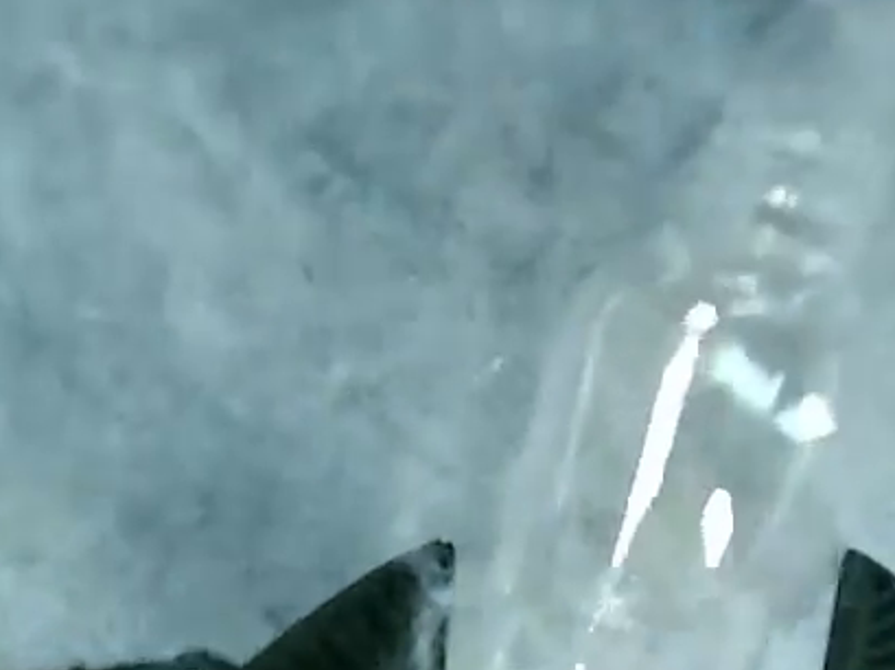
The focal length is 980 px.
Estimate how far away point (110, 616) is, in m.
0.176
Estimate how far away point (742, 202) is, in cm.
12.8
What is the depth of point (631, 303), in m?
0.136
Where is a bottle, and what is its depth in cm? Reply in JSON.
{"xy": [666, 533], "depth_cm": 15.6}
